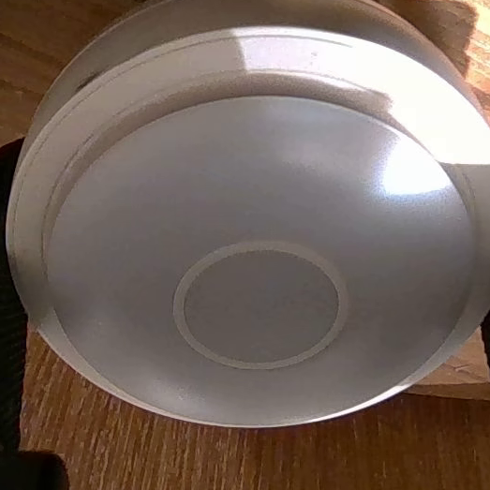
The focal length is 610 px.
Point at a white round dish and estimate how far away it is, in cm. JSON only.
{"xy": [262, 211], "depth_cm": 7.7}
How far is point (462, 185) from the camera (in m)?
0.080
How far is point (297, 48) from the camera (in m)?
0.071
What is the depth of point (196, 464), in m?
0.196
